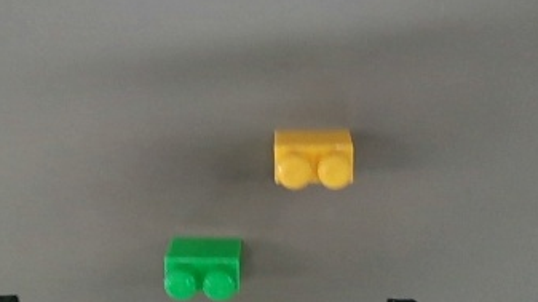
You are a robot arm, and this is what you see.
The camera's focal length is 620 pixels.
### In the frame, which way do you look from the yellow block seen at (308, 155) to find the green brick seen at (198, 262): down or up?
down

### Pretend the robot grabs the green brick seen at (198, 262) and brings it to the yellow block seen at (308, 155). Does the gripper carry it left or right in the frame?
right

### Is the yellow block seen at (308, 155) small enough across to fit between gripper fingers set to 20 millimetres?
No.

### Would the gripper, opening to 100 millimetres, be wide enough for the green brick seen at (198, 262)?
Yes.

